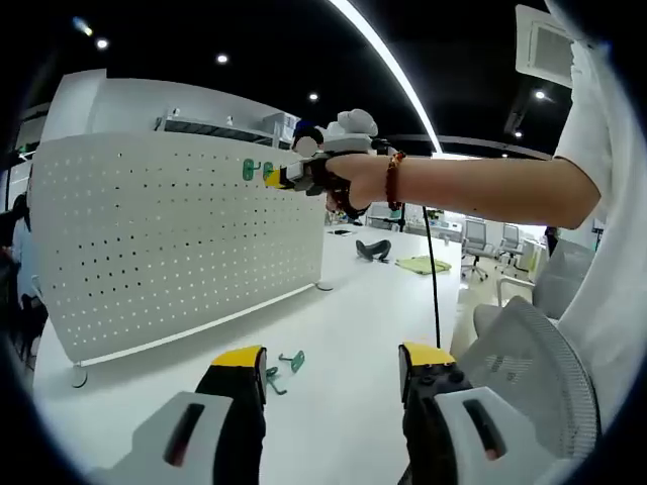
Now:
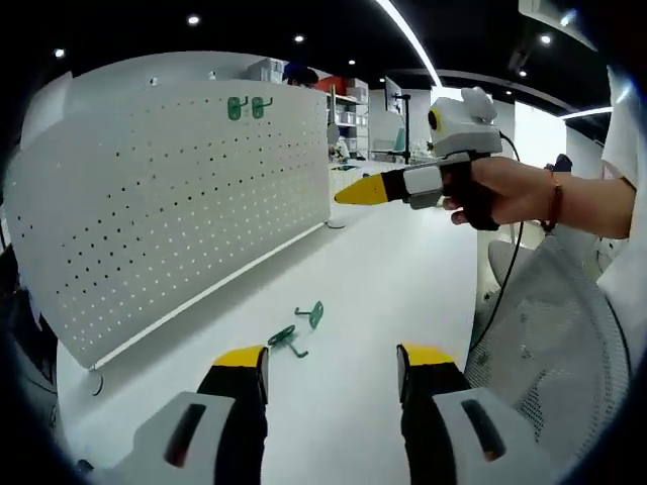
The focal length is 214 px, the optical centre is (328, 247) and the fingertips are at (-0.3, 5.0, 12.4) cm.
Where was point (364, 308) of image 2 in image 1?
[343, 361]
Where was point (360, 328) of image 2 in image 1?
[338, 377]
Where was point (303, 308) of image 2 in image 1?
[287, 355]
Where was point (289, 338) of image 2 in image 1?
[271, 378]
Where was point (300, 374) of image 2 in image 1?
[279, 408]
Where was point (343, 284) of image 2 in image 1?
[325, 339]
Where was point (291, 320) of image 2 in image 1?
[274, 363]
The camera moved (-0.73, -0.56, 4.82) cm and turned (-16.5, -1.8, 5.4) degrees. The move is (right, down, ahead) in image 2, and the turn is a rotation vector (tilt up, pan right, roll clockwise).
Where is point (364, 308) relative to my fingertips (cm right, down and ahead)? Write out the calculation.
Match in image 1: (343, 361)
Lens distortion: too large to triangulate
Depth: about 32.0 cm
Right of the camera: about 5.5 cm
Down from the camera: about 9.5 cm
Offset = (right, down, depth) - fingertips = (5.5, 9.5, 32.0) - (-0.3, 5.0, 12.4) = (5.8, 4.5, 19.6) cm
Is that point where the fingertips would close? no
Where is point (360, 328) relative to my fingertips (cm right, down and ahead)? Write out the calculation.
Match in image 1: (338, 377)
Lens distortion: too large to triangulate
Depth: about 28.5 cm
Right of the camera: about 4.5 cm
Down from the camera: about 11.5 cm
Offset = (right, down, depth) - fingertips = (4.5, 11.5, 28.5) - (-0.3, 5.0, 12.4) = (4.8, 6.5, 16.1) cm
Is that point where the fingertips would close? no
